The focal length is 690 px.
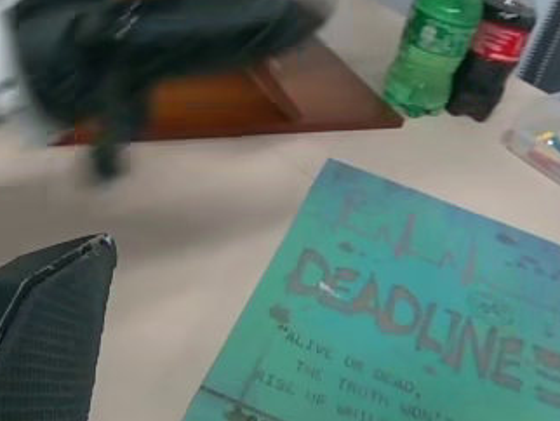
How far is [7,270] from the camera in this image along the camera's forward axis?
8.5 centimetres

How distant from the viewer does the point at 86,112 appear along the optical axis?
25.7 centimetres

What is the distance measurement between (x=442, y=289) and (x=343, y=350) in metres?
0.085

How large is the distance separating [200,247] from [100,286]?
308 millimetres

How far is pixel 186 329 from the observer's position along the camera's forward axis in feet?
1.170

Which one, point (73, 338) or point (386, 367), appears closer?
point (73, 338)

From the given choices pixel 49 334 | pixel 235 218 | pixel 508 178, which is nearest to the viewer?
pixel 49 334

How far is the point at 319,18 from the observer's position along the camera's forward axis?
271mm

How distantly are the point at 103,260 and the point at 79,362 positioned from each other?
1.9cm

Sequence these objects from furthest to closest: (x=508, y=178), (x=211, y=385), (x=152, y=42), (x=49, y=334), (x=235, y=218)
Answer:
(x=508, y=178)
(x=235, y=218)
(x=211, y=385)
(x=152, y=42)
(x=49, y=334)

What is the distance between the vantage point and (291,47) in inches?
10.52

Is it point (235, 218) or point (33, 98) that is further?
point (235, 218)

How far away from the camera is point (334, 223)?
1.351 ft

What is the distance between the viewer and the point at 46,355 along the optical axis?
0.078m

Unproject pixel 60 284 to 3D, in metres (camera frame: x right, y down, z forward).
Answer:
(-0.027, 0.009, 0.084)

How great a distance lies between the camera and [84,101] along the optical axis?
252 mm

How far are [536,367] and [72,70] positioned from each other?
0.270 metres

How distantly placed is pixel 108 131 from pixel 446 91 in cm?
39.4

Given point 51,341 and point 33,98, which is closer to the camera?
point 51,341

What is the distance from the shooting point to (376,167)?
523 millimetres

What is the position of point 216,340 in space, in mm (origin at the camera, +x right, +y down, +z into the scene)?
(-33, 67, 357)

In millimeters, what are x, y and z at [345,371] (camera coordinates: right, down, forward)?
(31, 75, 323)
